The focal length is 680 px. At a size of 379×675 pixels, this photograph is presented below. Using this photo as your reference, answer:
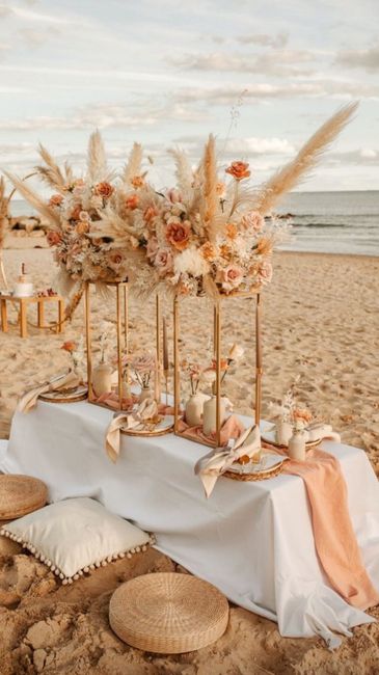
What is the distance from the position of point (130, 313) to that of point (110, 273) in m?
7.63

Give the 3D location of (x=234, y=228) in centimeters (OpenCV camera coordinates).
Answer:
(22, -54, 339)

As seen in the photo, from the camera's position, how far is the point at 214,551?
3734mm

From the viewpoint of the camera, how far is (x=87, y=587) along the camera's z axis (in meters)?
3.68

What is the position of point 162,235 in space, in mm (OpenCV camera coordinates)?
(-139, -528, 3504)

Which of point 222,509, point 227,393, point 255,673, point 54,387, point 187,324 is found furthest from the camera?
point 187,324

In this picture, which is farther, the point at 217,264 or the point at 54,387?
the point at 54,387

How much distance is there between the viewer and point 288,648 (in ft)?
10.3

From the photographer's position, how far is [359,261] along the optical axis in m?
21.2

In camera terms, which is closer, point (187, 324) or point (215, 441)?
point (215, 441)

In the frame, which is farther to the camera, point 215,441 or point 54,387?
point 54,387

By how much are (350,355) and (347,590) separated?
5.48 metres

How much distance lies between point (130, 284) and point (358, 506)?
1.93 metres

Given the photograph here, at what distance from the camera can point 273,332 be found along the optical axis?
10.1 m

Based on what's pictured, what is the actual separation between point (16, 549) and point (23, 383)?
3.49 m

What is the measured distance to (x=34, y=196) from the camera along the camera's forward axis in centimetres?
437

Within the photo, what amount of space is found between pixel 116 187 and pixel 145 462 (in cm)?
169

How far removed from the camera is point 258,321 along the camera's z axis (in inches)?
146

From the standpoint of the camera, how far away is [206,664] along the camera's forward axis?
9.91 ft

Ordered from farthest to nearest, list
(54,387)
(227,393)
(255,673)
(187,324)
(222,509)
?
(187,324) → (227,393) → (54,387) → (222,509) → (255,673)

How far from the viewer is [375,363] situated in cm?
830

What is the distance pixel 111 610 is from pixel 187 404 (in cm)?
135

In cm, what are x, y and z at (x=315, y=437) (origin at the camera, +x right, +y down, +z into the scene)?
(73, 58, 391)
